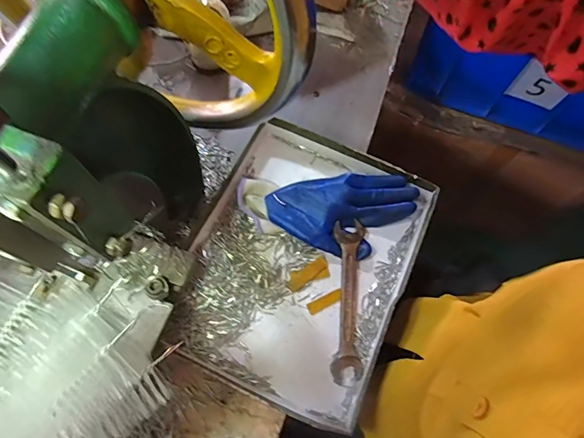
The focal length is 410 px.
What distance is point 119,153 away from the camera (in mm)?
447

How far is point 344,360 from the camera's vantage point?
1.452ft

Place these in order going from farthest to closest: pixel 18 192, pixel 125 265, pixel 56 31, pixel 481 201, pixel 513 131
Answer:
pixel 481 201 → pixel 513 131 → pixel 125 265 → pixel 56 31 → pixel 18 192

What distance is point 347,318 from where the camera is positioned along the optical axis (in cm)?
45.4

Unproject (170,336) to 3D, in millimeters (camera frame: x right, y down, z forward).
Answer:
(-131, 126, 443)

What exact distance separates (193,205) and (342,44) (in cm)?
32.0

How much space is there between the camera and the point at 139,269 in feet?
1.360

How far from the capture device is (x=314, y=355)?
44.6cm

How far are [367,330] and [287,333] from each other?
0.291ft

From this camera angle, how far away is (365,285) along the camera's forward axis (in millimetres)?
478

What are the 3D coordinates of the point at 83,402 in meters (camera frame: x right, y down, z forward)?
(-0.170, 0.150, 0.337)

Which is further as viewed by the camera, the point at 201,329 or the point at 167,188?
the point at 167,188

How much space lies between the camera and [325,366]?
44.3cm

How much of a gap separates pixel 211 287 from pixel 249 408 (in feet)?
0.434

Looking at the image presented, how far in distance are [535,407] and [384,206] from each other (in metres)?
0.295

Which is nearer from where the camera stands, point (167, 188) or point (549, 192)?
point (167, 188)

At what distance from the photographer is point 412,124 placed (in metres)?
0.934

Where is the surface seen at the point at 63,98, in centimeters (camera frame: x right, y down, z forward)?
(-14.7, -7.8, 26.6)

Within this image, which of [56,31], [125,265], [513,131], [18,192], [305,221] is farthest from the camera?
[513,131]

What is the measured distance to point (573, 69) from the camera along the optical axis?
0.238 m

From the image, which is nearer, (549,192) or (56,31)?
(56,31)

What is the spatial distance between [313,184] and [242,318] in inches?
6.88

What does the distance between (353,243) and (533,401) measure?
0.272 metres
